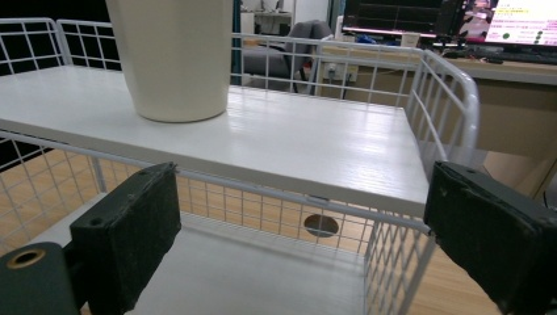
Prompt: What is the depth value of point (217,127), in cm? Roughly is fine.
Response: ~19 centimeters

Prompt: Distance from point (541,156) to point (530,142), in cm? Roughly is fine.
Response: ~10 centimeters

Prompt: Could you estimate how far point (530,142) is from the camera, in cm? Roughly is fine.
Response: ~140 centimeters

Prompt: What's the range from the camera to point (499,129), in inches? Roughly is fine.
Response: ~55 inches

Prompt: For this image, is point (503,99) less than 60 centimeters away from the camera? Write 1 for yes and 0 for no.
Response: 0

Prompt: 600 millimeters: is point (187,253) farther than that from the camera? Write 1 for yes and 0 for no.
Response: 0

